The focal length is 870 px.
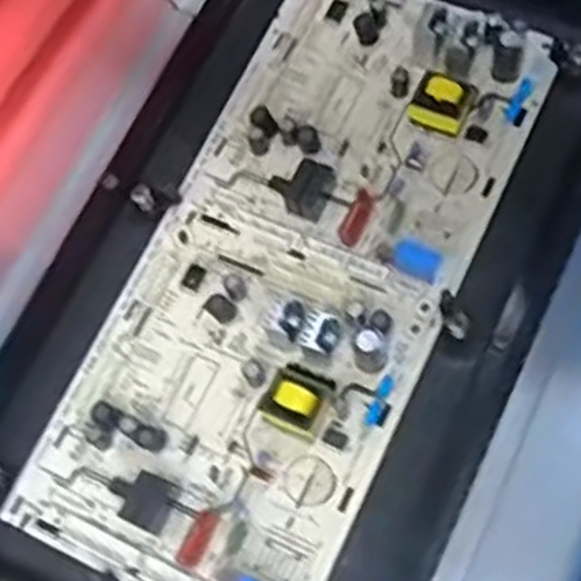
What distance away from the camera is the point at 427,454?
0.339 metres

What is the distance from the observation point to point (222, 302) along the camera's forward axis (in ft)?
1.174

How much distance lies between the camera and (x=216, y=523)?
334 mm

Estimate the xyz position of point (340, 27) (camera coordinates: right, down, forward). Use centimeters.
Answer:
(2.3, -12.1, 40.9)

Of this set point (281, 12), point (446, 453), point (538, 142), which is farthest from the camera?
point (281, 12)

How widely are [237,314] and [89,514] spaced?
10.1 centimetres

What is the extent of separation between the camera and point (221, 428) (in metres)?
0.350

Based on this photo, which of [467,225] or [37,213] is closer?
[467,225]

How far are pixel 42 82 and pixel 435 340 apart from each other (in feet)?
0.687

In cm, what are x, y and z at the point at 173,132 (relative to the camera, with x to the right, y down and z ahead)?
(-5.2, -7.1, 39.5)

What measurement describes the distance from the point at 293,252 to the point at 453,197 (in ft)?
0.237

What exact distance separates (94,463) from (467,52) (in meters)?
0.232

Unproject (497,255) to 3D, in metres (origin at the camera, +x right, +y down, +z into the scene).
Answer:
(0.085, -0.014, 0.360)

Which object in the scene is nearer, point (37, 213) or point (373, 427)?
point (373, 427)

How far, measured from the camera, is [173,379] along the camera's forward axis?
1.181 feet

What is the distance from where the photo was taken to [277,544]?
1.086 feet

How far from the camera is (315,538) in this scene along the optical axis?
33.0 cm

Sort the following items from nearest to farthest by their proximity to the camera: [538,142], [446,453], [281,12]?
1. [446,453]
2. [538,142]
3. [281,12]

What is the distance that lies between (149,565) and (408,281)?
0.154 metres

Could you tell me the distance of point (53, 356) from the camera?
1.229 ft

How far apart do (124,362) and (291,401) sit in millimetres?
79

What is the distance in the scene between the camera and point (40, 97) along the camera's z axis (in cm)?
39.9

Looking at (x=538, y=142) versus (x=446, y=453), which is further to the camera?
(x=538, y=142)
